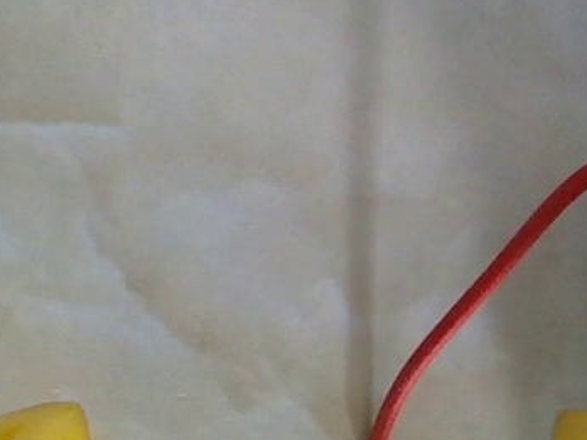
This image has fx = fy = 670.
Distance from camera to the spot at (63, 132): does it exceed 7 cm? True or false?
True

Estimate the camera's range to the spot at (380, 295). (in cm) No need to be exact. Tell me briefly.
Roughly 12 cm from the viewpoint.

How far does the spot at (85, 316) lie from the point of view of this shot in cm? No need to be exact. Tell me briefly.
11 cm.

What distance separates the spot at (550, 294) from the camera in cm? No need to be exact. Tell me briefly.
The depth is 13 cm.

